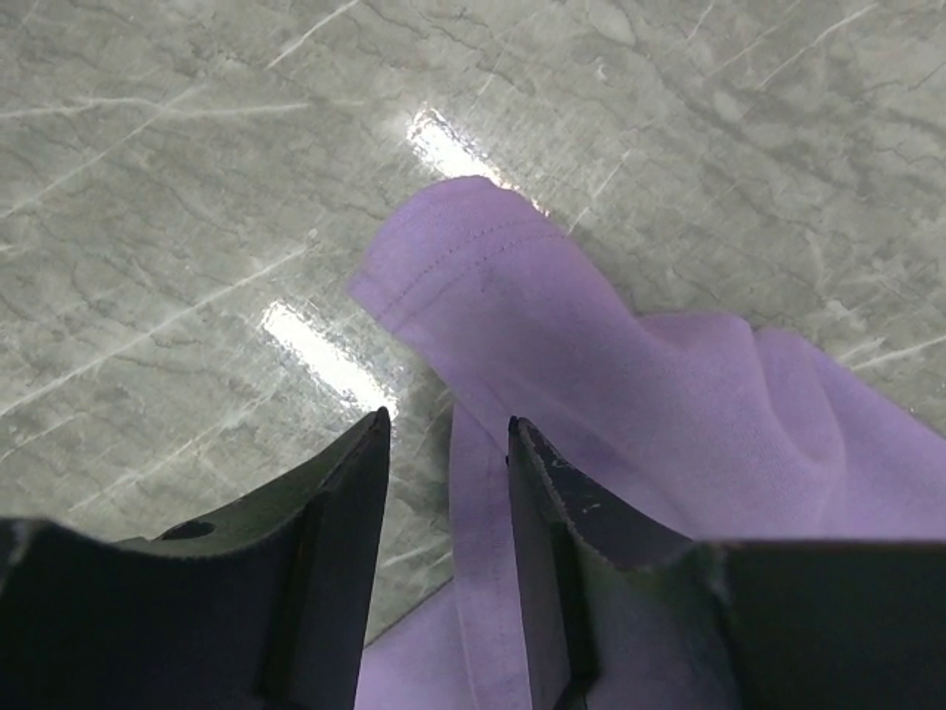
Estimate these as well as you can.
The lateral move that lines the hand up with the lavender cloth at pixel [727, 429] is 2.7 inches right.
